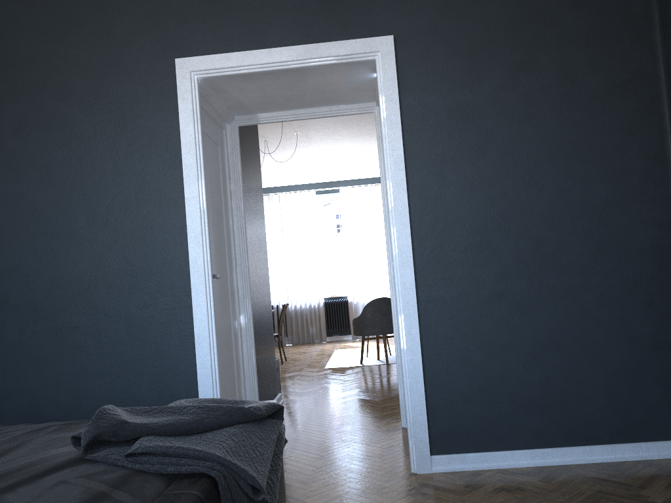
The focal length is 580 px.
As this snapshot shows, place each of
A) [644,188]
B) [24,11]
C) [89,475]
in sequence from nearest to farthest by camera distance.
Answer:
[89,475]
[644,188]
[24,11]

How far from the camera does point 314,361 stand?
25.7 ft

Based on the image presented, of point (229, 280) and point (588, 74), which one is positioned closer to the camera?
point (588, 74)

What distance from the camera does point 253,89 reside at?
356 cm

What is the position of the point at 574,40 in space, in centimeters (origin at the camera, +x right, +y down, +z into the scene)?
(124, -115, 302)

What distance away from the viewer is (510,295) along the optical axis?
9.81ft

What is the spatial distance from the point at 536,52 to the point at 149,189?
217 centimetres

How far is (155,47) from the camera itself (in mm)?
3168

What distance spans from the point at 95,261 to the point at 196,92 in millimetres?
1064

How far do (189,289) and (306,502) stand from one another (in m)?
1.23

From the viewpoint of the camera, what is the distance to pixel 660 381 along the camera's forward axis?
2.92 m

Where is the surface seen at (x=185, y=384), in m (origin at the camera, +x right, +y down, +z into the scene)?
(-0.79, 0.66, 3.08)

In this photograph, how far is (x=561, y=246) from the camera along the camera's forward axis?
9.79 feet

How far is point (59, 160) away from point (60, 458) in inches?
86.8

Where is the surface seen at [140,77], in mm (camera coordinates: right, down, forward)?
(-1062, -999, 3166)

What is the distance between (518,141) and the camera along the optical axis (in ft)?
9.90

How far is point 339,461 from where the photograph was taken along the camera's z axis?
10.8 feet

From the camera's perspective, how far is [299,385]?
5.99 meters

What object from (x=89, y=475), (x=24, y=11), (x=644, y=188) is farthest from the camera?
(x=24, y=11)

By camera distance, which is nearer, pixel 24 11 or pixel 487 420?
pixel 487 420

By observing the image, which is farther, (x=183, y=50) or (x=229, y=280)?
(x=229, y=280)

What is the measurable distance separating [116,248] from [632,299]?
8.87 feet

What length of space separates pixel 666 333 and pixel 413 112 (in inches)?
67.2
